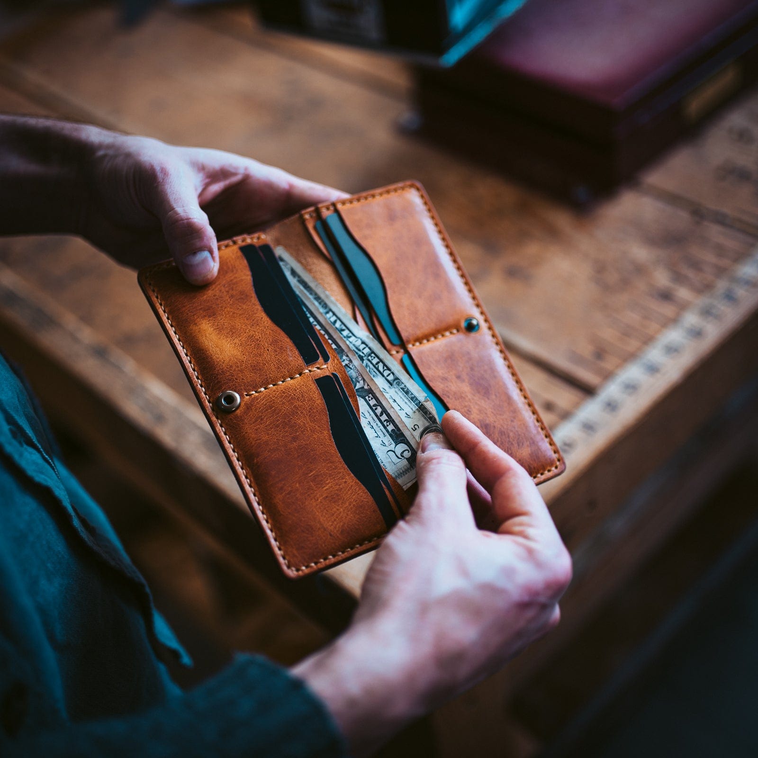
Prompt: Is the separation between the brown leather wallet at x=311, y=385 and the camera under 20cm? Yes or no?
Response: no

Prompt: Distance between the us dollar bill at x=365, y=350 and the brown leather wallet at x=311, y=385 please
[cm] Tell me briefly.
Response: Roughly 4.0cm in a straight line.

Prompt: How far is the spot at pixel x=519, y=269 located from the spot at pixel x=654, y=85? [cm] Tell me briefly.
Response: 16.8cm or so.

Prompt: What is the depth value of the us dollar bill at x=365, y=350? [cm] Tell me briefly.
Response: Maybe 60.3cm.

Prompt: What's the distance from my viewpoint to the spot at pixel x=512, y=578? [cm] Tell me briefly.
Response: Around 49.8cm.

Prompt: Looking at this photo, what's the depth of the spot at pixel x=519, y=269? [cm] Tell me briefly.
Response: It's 80.8cm away.

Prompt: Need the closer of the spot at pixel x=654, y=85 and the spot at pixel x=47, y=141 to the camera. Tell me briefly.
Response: Going with the spot at pixel x=47, y=141.

